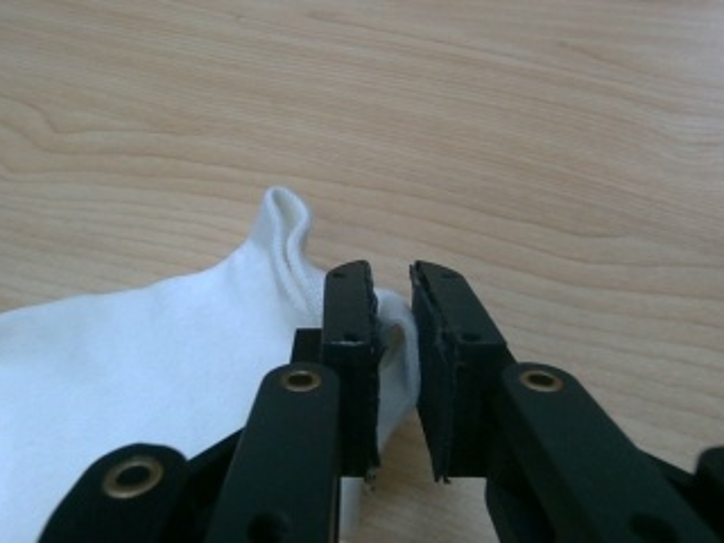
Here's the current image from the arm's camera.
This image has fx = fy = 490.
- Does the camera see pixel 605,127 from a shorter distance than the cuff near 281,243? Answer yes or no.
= no
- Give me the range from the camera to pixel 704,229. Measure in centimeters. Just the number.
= 14.9
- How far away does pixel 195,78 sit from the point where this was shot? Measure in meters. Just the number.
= 0.215
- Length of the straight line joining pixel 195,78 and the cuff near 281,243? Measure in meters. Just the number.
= 0.115
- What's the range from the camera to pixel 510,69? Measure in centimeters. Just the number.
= 19.9
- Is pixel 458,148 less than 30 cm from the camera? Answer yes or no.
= yes
